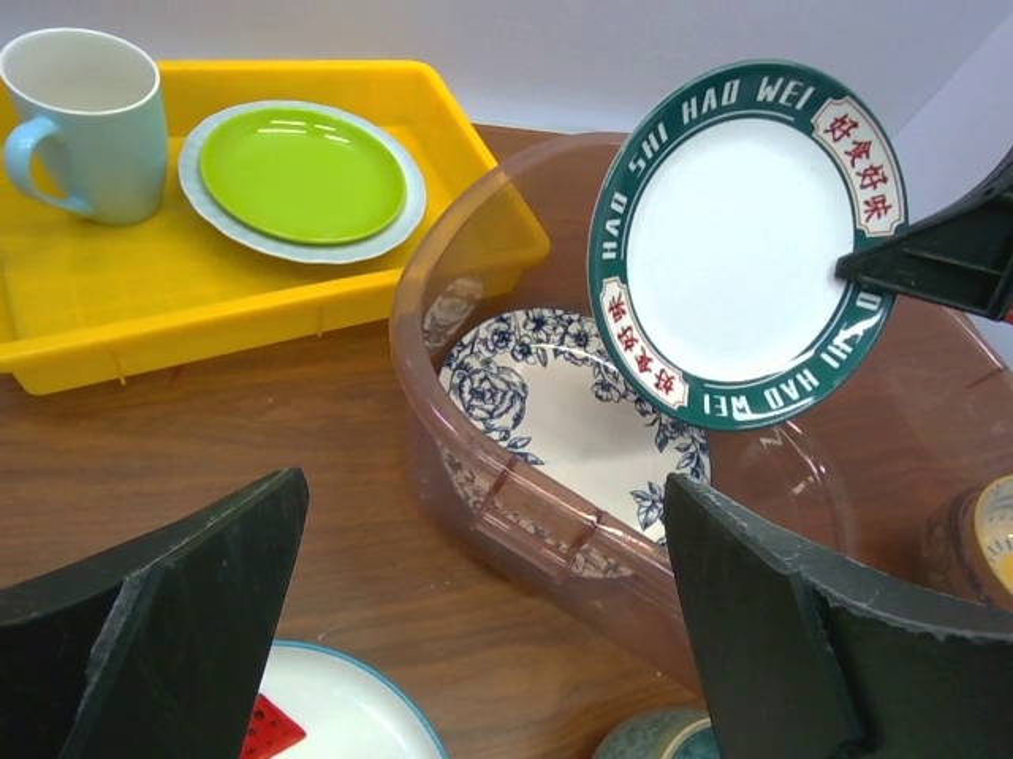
Operator: I'm curious, is the lime-green plate at pixel <301, 174> wider than 400 millimetres?
A: Yes B: No
Robot: B
Operator: Moving the lime-green plate at pixel <301, 174> horizontally to reach the blue floral plate at pixel <532, 375>: right or left?
A: right B: left
Robot: A
Operator: Horizontal direction for moving the yellow tray at pixel <103, 304> to the blue floral plate at pixel <532, 375>? (left/right)
A: left B: right
Robot: B
Operator: I need the blue floral plate at pixel <532, 375> at the pale mug. Do I move it left or right in the picture?
A: left B: right
Robot: A
Operator: As seen in the frame, should the lime-green plate at pixel <301, 174> be carried up or down to reach the yellow tray at pixel <103, 304>?
A: down B: up
Robot: A
Operator: To bring the lime-green plate at pixel <301, 174> over to the blue floral plate at pixel <532, 375>, does the robot need to move it down or up in the image?
A: up B: down
Robot: B
